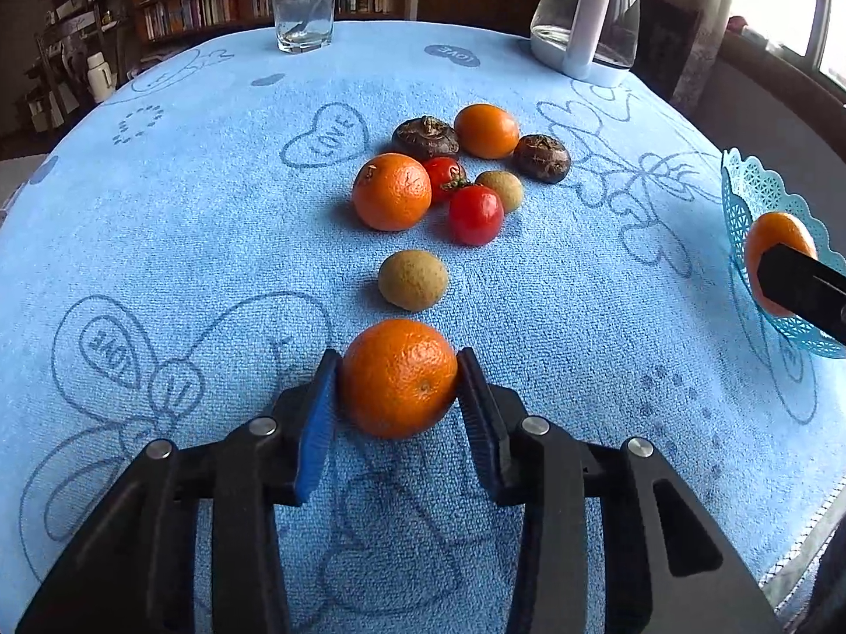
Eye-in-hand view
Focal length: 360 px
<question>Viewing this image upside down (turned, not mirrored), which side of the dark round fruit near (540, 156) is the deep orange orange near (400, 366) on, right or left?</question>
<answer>Right.</answer>
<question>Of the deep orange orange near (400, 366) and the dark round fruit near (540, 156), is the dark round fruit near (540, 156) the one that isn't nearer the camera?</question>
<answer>Yes.</answer>
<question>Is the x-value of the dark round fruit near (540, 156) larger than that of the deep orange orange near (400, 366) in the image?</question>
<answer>Yes.</answer>
